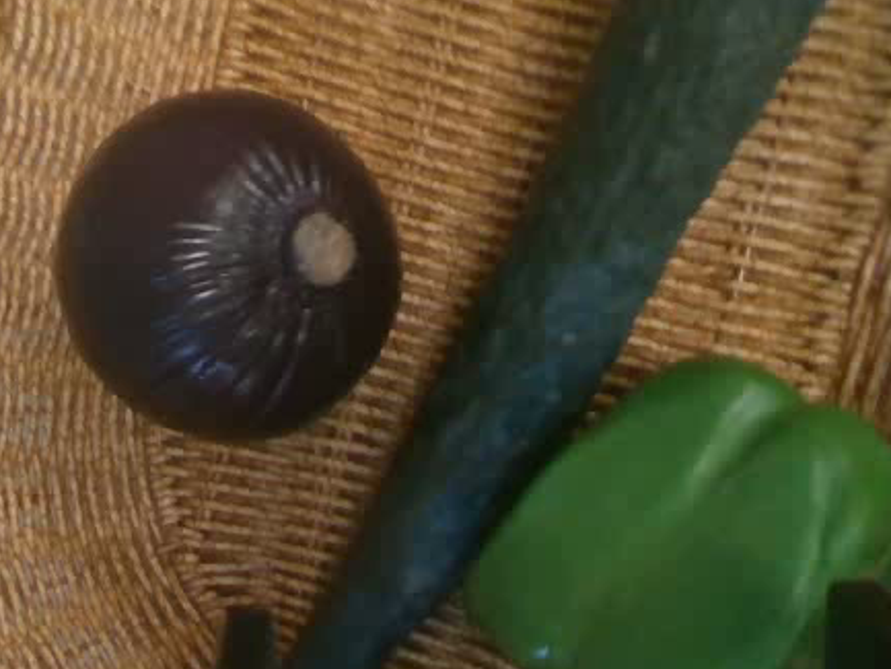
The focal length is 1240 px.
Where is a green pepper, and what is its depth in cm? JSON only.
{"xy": [694, 565], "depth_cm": 24.4}
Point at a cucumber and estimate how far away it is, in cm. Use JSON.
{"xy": [583, 283], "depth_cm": 26.9}
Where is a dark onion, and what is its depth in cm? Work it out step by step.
Position in the image: (227, 262)
Edges: (104, 142), (350, 388)
Apparent size = sqrt((350 - 104)^2 + (388 - 142)^2) = 348 px
True size: about 8.0 cm
Depth = focal length * true size / apparent size = 1240 * 8.0 / 348 = 28.5 cm
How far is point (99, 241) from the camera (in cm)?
27.4
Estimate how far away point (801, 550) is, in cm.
23.8
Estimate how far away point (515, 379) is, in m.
0.277
